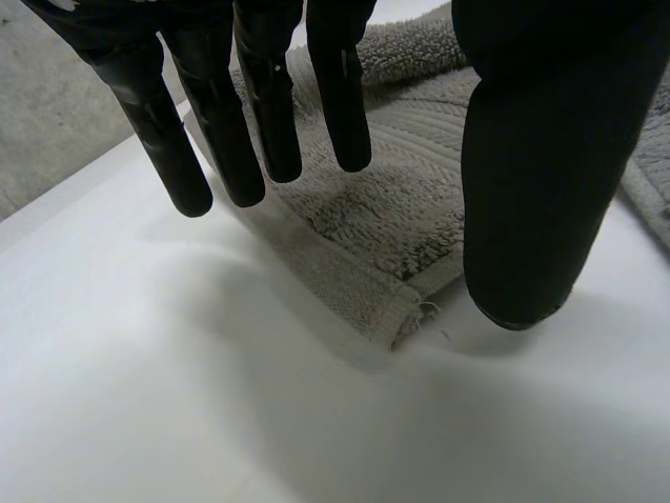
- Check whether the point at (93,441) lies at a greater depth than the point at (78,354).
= No
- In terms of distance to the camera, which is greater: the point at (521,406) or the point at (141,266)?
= point at (141,266)
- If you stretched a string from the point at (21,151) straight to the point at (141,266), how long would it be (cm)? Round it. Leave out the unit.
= 34
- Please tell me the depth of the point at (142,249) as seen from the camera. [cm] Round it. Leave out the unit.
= 31
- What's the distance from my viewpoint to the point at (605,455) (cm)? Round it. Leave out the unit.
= 15
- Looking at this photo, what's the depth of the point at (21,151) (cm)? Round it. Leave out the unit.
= 49
